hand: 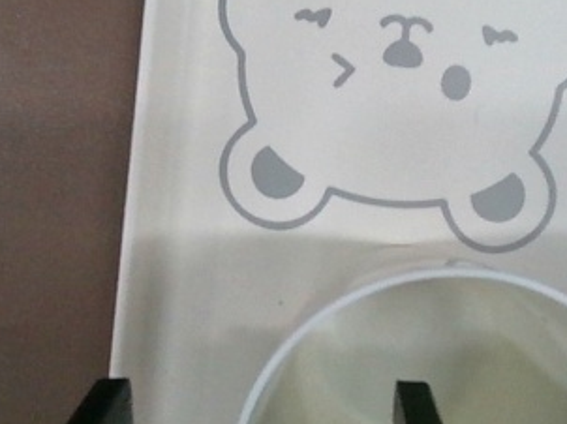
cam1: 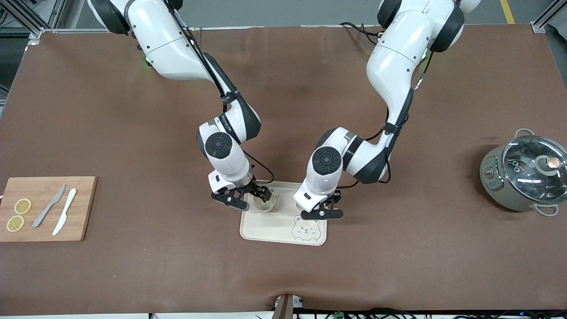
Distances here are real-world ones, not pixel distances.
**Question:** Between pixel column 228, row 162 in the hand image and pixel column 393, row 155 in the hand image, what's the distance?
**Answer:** ~46 mm

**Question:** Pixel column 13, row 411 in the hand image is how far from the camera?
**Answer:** ~218 mm

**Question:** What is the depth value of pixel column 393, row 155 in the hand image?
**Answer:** ~202 mm

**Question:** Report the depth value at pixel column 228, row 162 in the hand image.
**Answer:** ~205 mm

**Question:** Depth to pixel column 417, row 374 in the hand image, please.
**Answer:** ~207 mm

